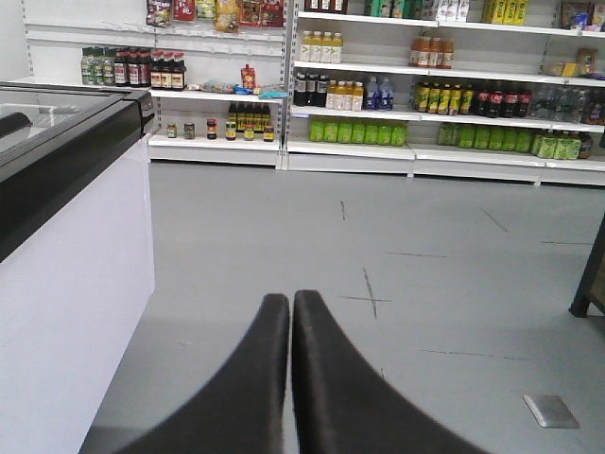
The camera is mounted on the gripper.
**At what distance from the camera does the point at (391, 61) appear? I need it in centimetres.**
About 330.8cm from the camera.

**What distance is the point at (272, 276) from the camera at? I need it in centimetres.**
Maybe 194.1cm.

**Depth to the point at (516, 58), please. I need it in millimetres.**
Depth: 3304mm.

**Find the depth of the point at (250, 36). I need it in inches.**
It's about 126.6in away.

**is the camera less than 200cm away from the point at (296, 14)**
no

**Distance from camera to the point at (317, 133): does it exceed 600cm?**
no

